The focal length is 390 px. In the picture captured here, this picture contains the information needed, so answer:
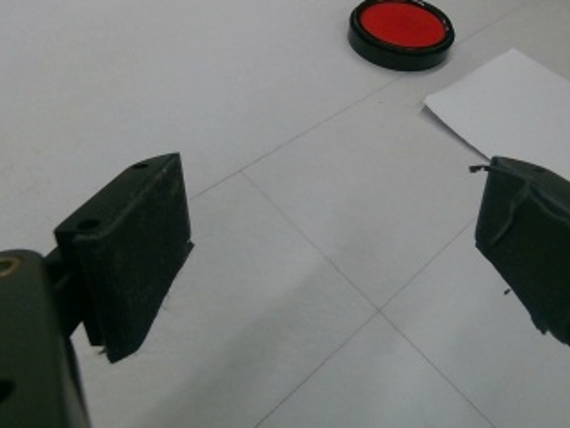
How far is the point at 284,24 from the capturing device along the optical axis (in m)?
0.261

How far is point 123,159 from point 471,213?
16.6 centimetres

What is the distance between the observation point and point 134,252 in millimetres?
79

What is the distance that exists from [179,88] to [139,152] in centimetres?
5.1

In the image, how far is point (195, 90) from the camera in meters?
0.218

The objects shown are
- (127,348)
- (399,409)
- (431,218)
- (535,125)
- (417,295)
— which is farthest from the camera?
(535,125)

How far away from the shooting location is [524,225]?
0.080 m

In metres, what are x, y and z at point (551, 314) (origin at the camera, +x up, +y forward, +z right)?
(-0.020, 0.074, 0.053)

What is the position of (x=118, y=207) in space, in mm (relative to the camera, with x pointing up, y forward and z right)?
(1, 77, -33)

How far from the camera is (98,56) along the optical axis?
233mm

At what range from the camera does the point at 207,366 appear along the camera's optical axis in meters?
0.135

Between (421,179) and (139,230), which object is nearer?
(139,230)

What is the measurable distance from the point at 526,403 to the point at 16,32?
0.324 meters

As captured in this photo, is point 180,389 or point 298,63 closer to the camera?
point 180,389

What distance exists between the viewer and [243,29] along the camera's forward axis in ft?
0.837

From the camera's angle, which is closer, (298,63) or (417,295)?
(417,295)

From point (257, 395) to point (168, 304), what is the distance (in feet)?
0.154

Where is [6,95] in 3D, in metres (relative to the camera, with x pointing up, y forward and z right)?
(0.062, 0.209, -0.146)

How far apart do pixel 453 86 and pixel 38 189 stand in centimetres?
22.7

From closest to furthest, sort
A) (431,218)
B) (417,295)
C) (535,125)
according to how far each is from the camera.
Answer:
(417,295), (431,218), (535,125)

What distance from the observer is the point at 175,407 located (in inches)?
4.99

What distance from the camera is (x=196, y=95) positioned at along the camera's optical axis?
21.6 centimetres

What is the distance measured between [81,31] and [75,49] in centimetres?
1.9
